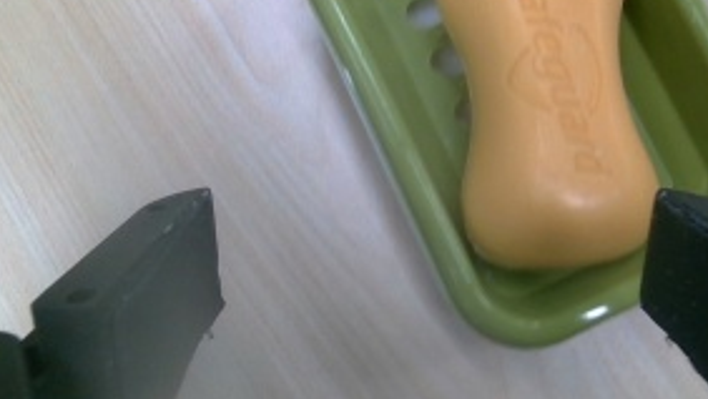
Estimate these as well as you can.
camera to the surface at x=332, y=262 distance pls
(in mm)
171
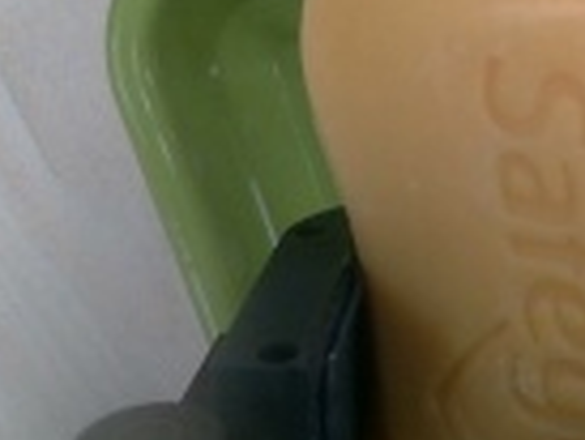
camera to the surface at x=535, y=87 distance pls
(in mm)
67
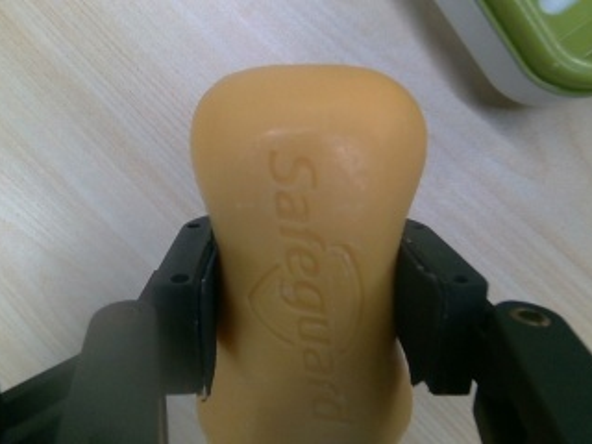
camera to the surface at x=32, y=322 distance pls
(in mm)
160
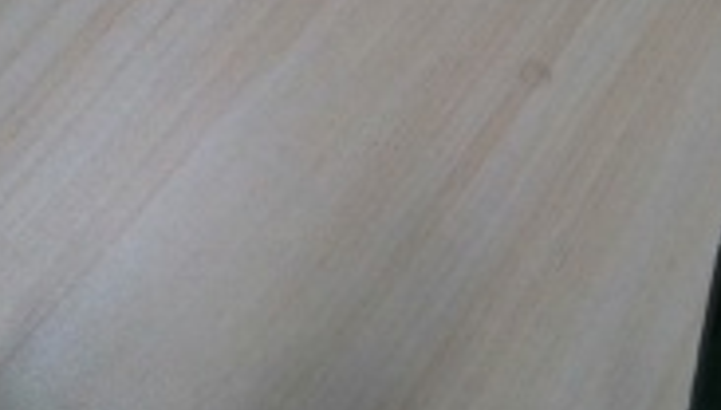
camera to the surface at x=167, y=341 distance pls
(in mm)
126
